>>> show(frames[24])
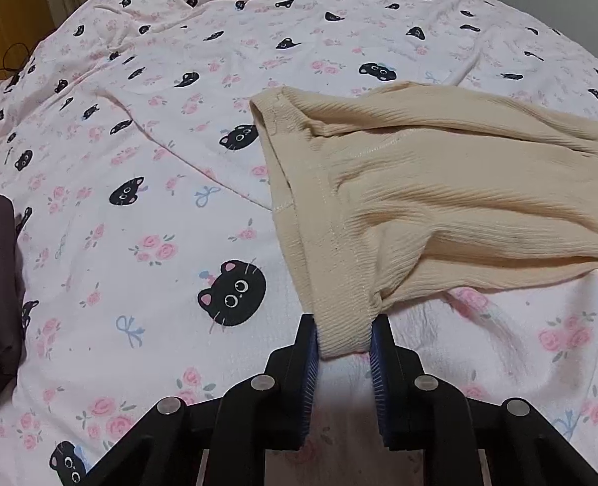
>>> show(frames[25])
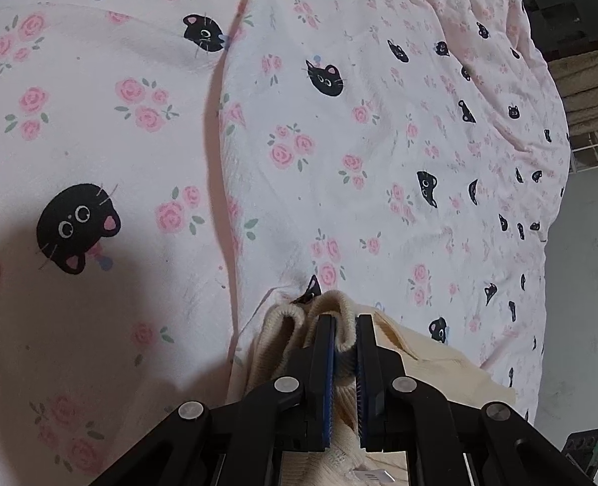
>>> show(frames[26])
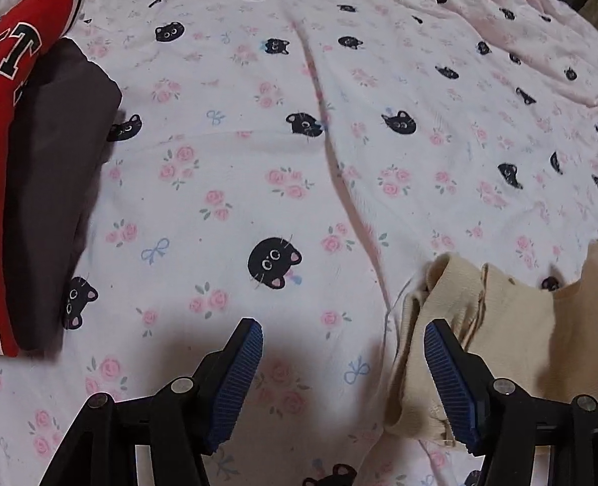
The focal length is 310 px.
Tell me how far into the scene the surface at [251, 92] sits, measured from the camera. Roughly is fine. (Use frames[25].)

6 in.

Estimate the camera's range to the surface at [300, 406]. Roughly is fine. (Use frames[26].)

6 in.

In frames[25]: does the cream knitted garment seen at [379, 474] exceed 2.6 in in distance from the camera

Yes.

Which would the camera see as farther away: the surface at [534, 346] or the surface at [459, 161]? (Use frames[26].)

The surface at [459, 161].

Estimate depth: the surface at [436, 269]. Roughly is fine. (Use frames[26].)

7 in.

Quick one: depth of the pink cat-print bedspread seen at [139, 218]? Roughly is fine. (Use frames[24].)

7 in.

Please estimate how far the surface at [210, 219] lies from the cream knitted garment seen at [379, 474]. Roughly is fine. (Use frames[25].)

6 in.

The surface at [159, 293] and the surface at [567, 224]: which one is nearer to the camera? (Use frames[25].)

The surface at [159, 293].

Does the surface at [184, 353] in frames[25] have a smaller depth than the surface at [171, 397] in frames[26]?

No.

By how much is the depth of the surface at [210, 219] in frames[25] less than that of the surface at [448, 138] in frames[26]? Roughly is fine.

5 in.

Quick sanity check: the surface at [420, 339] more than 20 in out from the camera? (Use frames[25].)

No.

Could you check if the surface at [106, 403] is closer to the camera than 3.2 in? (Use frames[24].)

No.

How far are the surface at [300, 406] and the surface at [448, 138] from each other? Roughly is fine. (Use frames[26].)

10 in.

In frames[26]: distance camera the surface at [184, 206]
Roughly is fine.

7 in.

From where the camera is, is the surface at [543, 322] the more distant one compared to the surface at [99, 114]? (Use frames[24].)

No.

